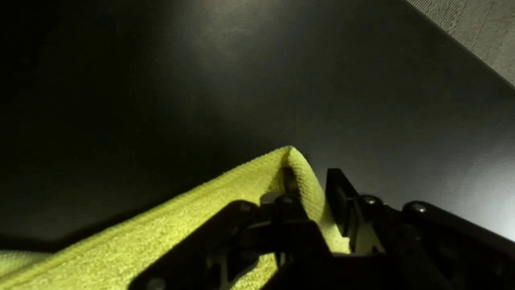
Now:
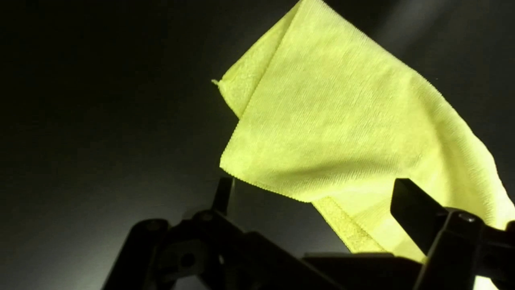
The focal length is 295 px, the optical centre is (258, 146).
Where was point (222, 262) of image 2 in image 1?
on the gripper
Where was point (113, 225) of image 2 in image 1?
out of view
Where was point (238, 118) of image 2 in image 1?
out of view
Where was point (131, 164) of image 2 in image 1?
out of view
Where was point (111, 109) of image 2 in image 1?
out of view
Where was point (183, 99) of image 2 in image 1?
out of view
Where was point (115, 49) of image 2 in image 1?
out of view
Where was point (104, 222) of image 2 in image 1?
out of view
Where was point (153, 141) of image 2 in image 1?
out of view
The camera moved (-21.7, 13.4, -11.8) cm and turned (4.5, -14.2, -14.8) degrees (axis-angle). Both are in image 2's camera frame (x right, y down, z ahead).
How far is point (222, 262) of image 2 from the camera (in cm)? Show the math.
Match in image 1: it moves with the camera, so can't triangulate
Depth by eye: about 9.9 cm
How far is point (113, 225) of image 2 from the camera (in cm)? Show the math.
Match in image 1: out of view, so can't triangulate
Depth by eye: about 28.3 cm
